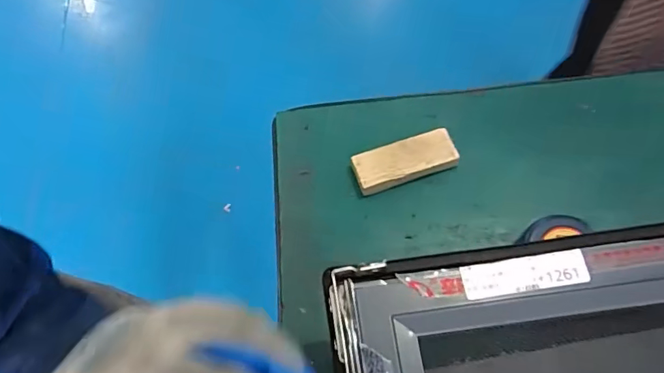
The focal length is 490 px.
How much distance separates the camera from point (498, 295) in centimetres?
27.6

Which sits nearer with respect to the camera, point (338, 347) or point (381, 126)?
point (338, 347)

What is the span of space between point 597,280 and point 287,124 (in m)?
0.316

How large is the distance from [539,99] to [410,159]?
0.153 meters

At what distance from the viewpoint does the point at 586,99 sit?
0.482 metres

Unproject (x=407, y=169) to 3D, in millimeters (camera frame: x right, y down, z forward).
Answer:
(69, -15, 449)

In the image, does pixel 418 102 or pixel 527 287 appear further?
pixel 418 102

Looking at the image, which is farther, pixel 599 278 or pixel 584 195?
pixel 584 195

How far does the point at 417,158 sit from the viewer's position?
453 millimetres

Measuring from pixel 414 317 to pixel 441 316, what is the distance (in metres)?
0.015

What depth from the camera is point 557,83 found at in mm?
495

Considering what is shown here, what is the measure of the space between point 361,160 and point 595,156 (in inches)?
8.78

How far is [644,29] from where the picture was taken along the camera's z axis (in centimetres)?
63.3

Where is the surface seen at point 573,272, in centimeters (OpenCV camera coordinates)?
(13.6, 4.9, 27.9)

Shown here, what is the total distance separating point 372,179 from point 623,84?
274 millimetres

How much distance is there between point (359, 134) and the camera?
49.3 centimetres

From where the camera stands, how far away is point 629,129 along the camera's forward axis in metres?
0.467

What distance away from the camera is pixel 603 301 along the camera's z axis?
0.897 ft

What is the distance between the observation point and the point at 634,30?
639 mm

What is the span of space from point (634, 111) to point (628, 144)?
36 millimetres

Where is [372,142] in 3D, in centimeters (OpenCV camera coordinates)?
(4.0, -4.4, 48.9)
